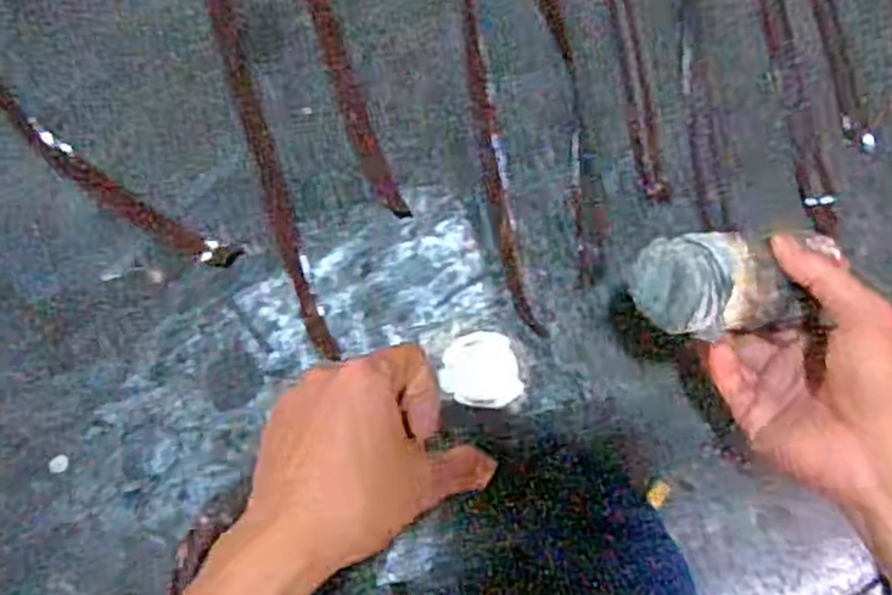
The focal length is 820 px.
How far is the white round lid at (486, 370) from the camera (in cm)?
52.1
